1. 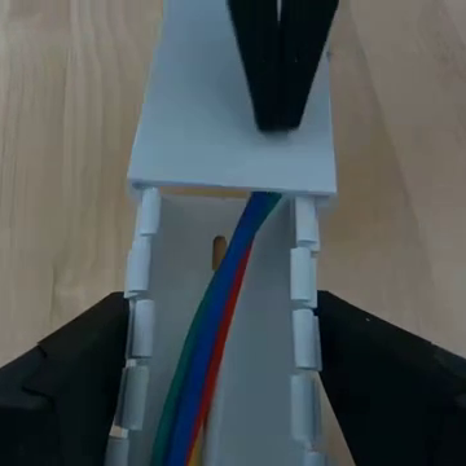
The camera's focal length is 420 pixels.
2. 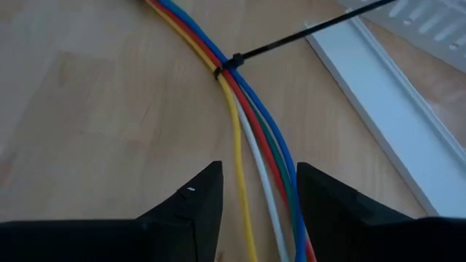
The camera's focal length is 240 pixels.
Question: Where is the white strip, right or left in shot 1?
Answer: Left.

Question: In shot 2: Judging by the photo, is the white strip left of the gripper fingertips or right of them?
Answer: Right.

